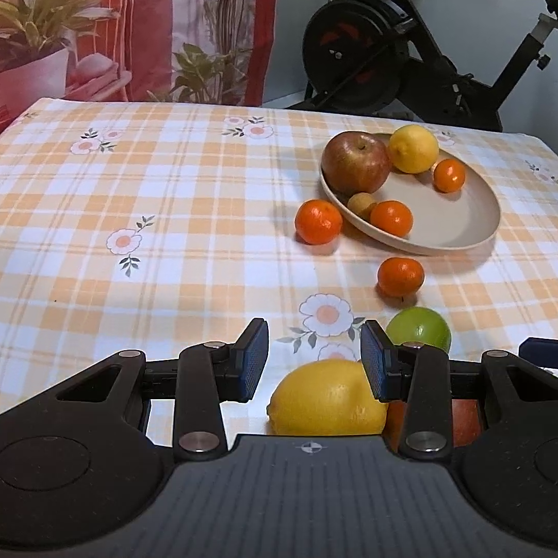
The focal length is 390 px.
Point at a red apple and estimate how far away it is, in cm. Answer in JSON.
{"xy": [355, 162], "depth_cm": 34.1}
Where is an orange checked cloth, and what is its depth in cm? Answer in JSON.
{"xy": [114, 207], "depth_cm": 32.5}
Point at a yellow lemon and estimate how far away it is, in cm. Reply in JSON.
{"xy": [328, 398], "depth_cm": 18.2}
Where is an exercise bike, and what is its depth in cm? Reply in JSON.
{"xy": [424, 42], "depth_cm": 116.9}
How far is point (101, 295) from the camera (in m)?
0.26
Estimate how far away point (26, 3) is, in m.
0.37
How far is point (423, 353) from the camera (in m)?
0.10
